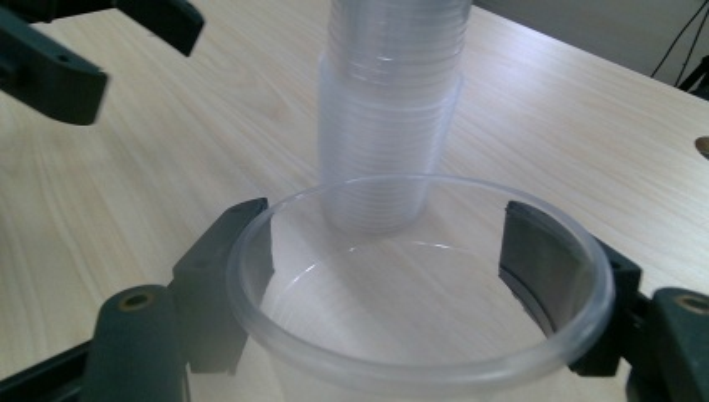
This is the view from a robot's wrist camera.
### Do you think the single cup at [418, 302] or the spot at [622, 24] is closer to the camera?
single cup at [418, 302]

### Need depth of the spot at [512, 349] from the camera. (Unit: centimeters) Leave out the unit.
18

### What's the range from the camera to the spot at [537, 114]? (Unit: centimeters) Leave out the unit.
33

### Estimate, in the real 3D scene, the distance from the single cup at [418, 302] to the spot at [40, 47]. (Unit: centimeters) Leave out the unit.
18

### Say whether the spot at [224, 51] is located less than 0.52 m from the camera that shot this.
yes

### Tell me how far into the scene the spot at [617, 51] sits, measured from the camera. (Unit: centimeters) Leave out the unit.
137

